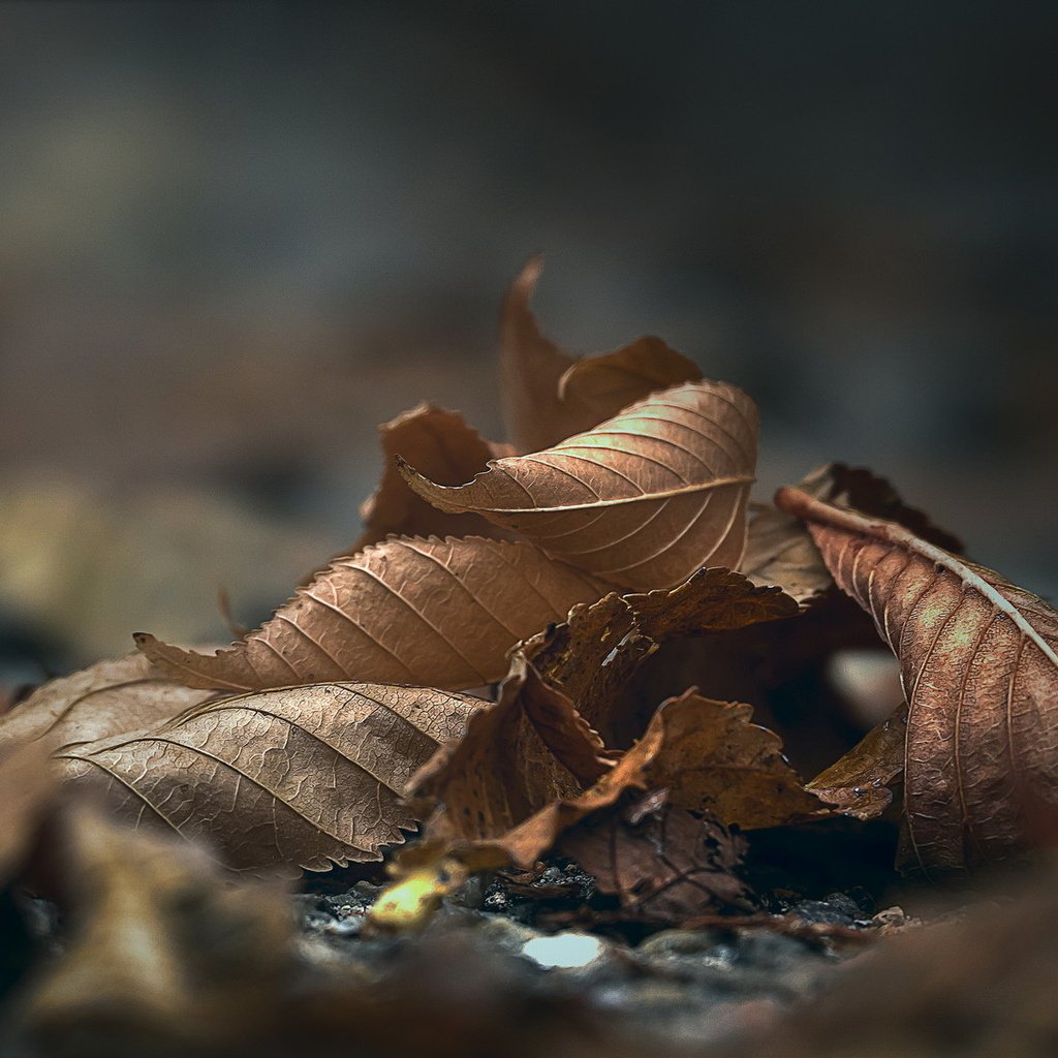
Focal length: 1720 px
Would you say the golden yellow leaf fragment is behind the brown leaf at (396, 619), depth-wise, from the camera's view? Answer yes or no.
No.
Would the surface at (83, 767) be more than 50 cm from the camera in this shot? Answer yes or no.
No.
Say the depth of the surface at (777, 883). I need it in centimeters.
Roughly 21.5 cm.
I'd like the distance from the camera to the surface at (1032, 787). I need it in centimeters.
Roughly 21.1 cm.
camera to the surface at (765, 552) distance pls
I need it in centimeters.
Roughly 28.3 cm.
